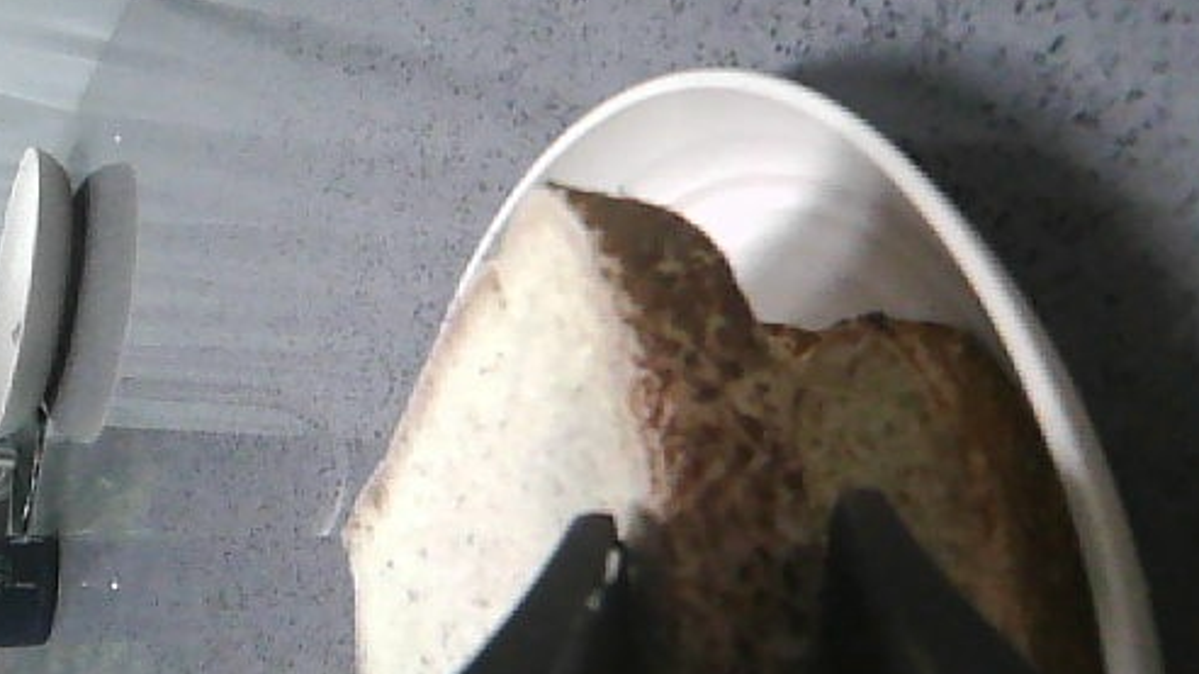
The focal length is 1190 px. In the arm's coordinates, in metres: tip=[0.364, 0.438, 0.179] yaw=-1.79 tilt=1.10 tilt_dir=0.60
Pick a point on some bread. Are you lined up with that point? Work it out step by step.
Bread: pixel (604, 373)
Where the gripper would land if lowered vertically: (1041, 596)
Offset right in the picture ≈ -0.016 m
Offset up in the picture ≈ 0.024 m
Picture right, in the arm's axes = (cos(yaw), sin(yaw)) = (cos(-1.79), sin(-1.79)) = (-0.217, -0.976)
Picture up, in the arm's axes = (-sin(yaw), cos(yaw)) = (0.976, -0.217)
Move = offset right × picture right + offset up × picture up = -0.016 × (-0.217, -0.976) + 0.024 × (0.976, -0.217) = (0.027, 0.010) m
New position = tip + move = (0.364, 0.438) + (0.027, 0.010) = (0.391, 0.448) m
Distance to move = √(0.027² + 0.010²) = 0.029 m
Lined up (within 0.02 m)? 0.029 ≥ 0.02, so no
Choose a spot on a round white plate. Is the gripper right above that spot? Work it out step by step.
Round white plate: pixel (830, 227)
Where the gripper would land if lowered vertically: (1041, 596)
Offset right in the picture ≈ -0.041 m
Offset up in the picture ≈ 0.057 m
Picture right, in the arm's axes = (cos(yaw), sin(yaw)) = (cos(-1.79), sin(-1.79)) = (-0.217, -0.976)
Picture up, in the arm's axes = (-sin(yaw), cos(yaw)) = (0.976, -0.217)
Move = offset right × picture right + offset up × picture up = -0.041 × (-0.217, -0.976) + 0.057 × (0.976, -0.217) = (0.065, 0.028) m
New position = tip + move = (0.364, 0.438) + (0.065, 0.028) = (0.429, 0.466) m
Distance to move = √(0.065² + 0.028²) = 0.071 m
Lined up (within 0.02 m)? 0.071 ≥ 0.02, so no
